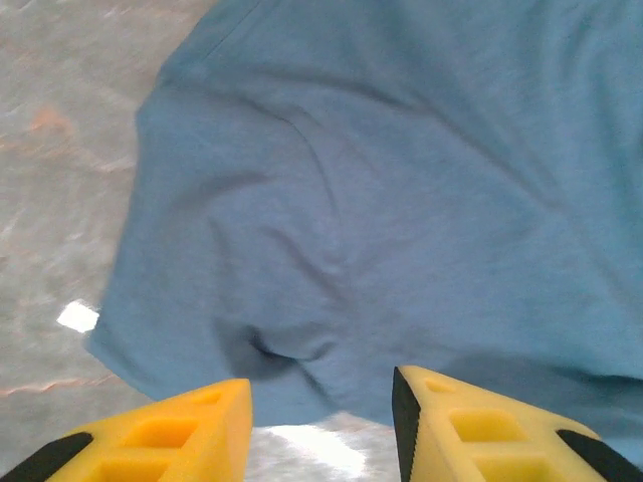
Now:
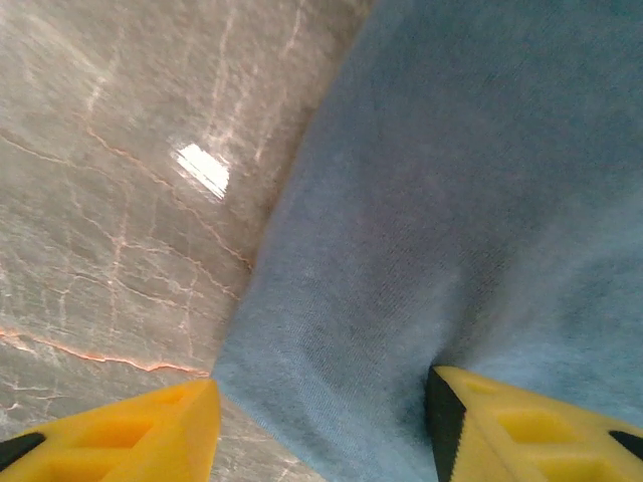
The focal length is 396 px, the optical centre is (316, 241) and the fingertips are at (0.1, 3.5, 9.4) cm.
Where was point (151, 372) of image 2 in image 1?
[46, 391]
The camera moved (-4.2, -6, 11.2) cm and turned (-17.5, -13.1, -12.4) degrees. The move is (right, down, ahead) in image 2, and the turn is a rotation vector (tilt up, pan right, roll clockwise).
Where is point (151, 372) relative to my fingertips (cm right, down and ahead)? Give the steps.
In image 1: (46, 391)
Lens distortion: small
With the camera's turn undone = (46, 391) rotated by (17.5, 13.1, 12.4) degrees = (161, 212)
Disparity in y = 212 - 372 = -160 px
Pixels from centre = 212 - 241 = -29 px
Depth = (focal length · move down - pixels from centre · move ahead) / disparity = (396 · (-6) - (-29) · 11.2) / (-160) = (-2376 - (-324.8)) / (-160) = -2051.2 / (-160) = 12.8 cm
Right of the camera = (x - centre x) · depth / focal length = (151 - 316) · 12.8 / 396 = -5.3 cm
Down from the camera = (y - centre y) · depth / focal length = (372 - 241) · 12.8 / 396 = 4.2 cm
From the fingertips = (right, down, depth) - fingertips = (-5.3, 4.2, 12.8) - (0.1, 3.5, 9.4) = (-5.4, 0.7, 3.4) cm
If I closed now, would that point be between the fingertips? no
